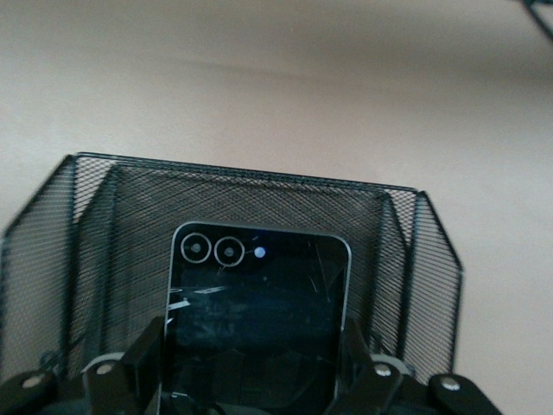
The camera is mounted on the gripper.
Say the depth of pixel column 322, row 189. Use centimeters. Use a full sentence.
Pixel column 322, row 189 is at a depth of 30.4cm.
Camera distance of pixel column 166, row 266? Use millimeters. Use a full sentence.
The range from the camera to pixel column 166, row 266 is 291mm.
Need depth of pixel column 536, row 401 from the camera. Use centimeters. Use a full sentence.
The z-distance from the camera to pixel column 536, row 401 is 33.6cm.
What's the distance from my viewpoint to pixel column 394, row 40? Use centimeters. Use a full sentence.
From where the picture was taken, pixel column 394, row 40 is about 31.0cm away.
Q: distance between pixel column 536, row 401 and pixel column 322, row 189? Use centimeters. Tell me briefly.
Straight-line distance, pixel column 536, row 401 to pixel column 322, row 189: 30.7cm.
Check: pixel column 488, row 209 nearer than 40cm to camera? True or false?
True.
